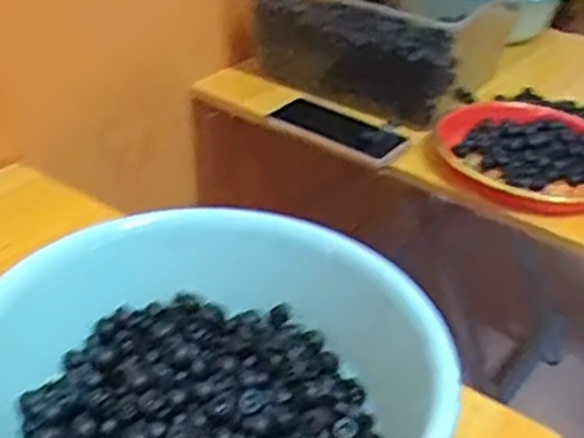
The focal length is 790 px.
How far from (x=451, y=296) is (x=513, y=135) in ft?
1.173

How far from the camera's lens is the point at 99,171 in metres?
1.049

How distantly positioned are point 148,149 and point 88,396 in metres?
0.564

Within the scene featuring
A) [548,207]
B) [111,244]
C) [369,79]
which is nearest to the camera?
[111,244]

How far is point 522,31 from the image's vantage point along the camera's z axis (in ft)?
4.387

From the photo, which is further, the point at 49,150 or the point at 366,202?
the point at 366,202

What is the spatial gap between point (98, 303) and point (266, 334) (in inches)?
5.08

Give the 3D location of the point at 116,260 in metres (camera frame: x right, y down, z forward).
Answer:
(-0.130, 0.031, 0.588)

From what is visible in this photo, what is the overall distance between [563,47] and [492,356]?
0.558 m

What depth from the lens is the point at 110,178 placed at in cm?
105.3

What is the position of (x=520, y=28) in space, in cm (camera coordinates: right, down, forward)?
(38.7, -32.3, 133.6)

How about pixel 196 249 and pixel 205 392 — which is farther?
pixel 196 249

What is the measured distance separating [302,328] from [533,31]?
2.974 feet

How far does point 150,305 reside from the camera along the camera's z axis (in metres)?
0.615

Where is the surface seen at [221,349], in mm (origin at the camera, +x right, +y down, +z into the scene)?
(-51, 95, 575)

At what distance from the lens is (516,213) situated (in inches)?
33.50

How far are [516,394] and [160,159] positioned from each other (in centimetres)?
81.8

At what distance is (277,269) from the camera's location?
610 mm

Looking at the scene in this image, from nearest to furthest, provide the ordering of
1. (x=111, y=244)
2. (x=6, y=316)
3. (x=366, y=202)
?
(x=6, y=316)
(x=111, y=244)
(x=366, y=202)

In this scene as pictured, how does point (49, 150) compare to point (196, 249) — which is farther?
point (49, 150)

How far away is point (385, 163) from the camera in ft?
2.988

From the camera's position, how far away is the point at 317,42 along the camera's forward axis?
967 mm

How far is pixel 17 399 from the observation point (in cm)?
53.3
